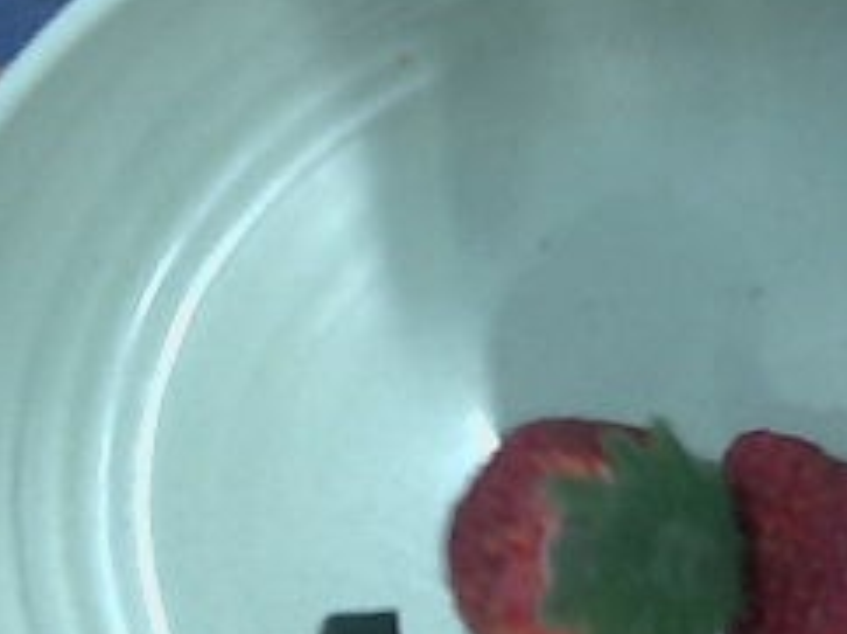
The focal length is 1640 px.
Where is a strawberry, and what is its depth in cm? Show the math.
Position in the image: (596, 541)
Edge pixels: (449, 558), (736, 558)
Apparent size = 736 − 449 = 287 px
Real size ≈ 3.3 cm
Depth = focal length × real size ÷ apparent size = 1640 × 3.3 ÷ 287 = 18.9 cm
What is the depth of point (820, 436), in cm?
19.7
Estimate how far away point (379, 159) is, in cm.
18.6
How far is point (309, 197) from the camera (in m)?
0.188
